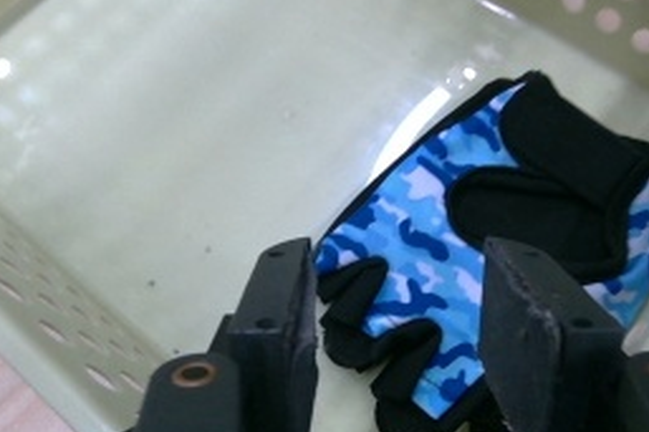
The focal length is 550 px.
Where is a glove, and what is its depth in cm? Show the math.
Position in the image: (521, 173)
Edge pixels: (331, 358), (648, 143)
Apparent size = sqrt((648 - 331)^2 + (358 - 143)^2) = 383 px
Physical size: about 12.6 cm
Distance = focal length * physical size / apparent size = 550 * 12.6 / 383 = 18.1 cm
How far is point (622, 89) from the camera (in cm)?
21.5
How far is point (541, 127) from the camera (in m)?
0.177
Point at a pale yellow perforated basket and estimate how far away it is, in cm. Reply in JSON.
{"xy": [117, 109], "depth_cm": 21.8}
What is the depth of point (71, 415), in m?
0.098
